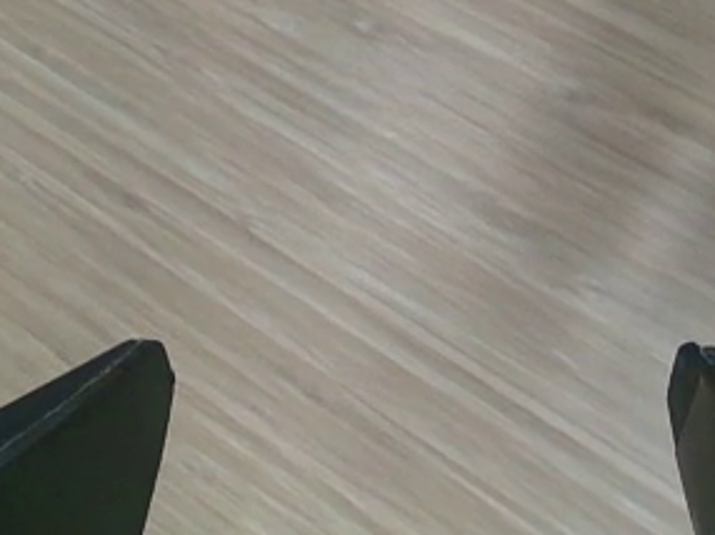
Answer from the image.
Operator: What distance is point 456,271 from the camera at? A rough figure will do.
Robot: 29cm.
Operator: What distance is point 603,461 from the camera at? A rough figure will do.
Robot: 28cm.
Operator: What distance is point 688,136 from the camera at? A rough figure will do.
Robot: 25cm.
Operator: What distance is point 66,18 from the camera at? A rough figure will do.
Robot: 34cm.
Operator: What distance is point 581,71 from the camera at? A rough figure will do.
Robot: 26cm.
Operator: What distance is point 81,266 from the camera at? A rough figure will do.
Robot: 36cm.
